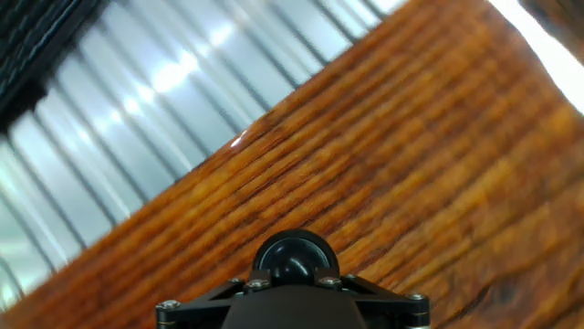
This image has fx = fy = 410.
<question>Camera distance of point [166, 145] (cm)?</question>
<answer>44.0cm</answer>
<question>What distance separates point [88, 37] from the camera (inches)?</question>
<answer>18.2in</answer>
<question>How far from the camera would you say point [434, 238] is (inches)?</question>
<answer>16.2in</answer>
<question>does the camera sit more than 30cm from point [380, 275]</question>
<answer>Yes</answer>
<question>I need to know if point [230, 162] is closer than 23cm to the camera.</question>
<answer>No</answer>
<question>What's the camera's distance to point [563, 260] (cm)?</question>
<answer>40.3cm</answer>
